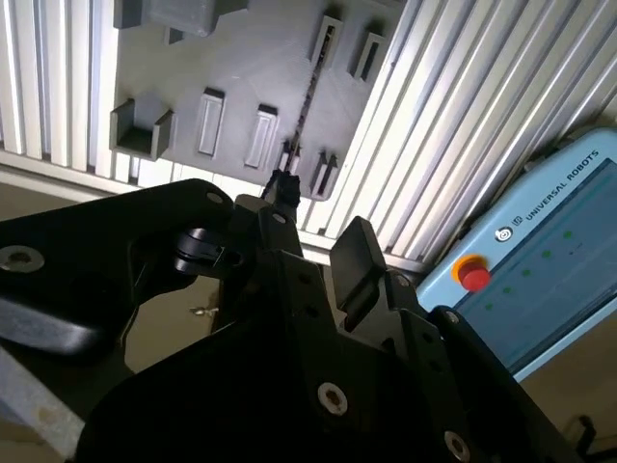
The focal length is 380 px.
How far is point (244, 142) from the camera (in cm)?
34.7
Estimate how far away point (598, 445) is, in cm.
217.2
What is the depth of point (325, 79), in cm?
32.1
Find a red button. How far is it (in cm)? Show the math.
Pixel: (474, 277)
Edges: (465, 263), (482, 289)
Size in pixels = sqrt((482 - 465)^2 + (289 - 263)^2) = 31 px
Actual size ≈ 3.1 cm
Distance = focal length * actual size / size in pixels = 380 * 3.1 / 31 = 38.0 cm
